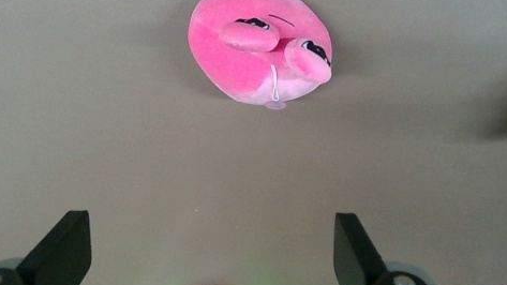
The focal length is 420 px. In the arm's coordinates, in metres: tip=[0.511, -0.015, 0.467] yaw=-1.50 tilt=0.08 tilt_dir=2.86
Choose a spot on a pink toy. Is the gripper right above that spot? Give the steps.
Pink toy: pixel (253, 41)
Where the gripper would land: (238, 87)
Offset right in the image ≈ 0.019 m
Offset up in the image ≈ 0.061 m
Image right, in the arm's axes = (cos(yaw), sin(yaw)) = (cos(-1.50), sin(-1.50)) = (0.071, -0.997)
Image up, in the arm's axes = (-sin(yaw), cos(yaw)) = (0.997, 0.071)
Move = offset right · image right + offset up · image up = 0.019 · (0.071, -0.997) + 0.061 · (0.997, 0.071) = (0.062, -0.015) m
Target = tip + move = (0.511, -0.015) + (0.062, -0.015) = (0.573, -0.030) m
Length of the move = √(0.062² + (-0.015)²) = 0.064 m
Lined up (within 0.02 m)? 0.064 ≥ 0.02, so no
